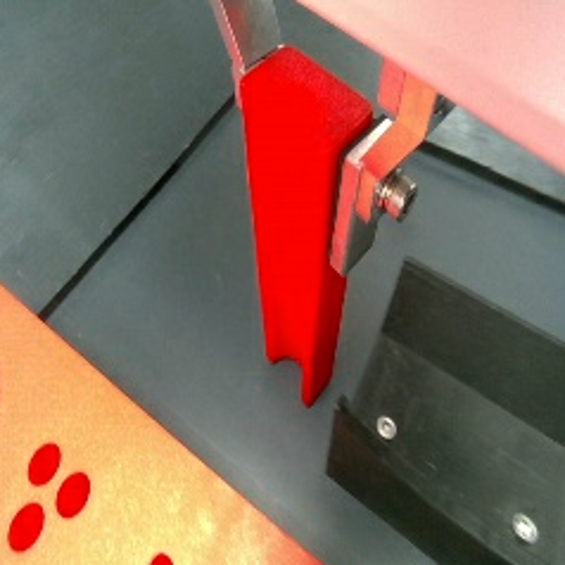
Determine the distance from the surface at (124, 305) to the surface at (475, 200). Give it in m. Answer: 0.279 m
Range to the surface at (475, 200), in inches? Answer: 11.7 in
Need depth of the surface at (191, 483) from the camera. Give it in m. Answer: 0.165 m
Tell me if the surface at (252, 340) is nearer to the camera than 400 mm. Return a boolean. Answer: True
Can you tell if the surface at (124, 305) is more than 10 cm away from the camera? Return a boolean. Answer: True
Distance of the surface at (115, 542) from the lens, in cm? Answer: 15.5 cm
